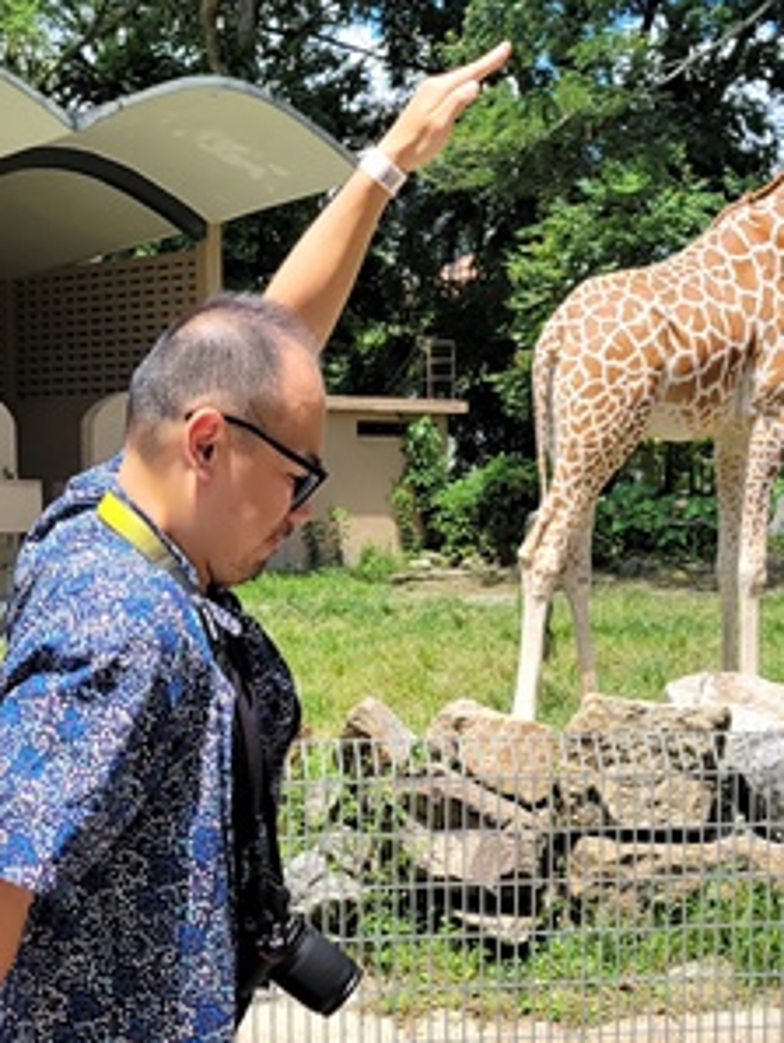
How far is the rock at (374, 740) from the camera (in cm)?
369.7
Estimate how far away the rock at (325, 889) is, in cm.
360.4
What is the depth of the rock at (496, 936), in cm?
368.6
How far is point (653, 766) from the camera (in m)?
3.95
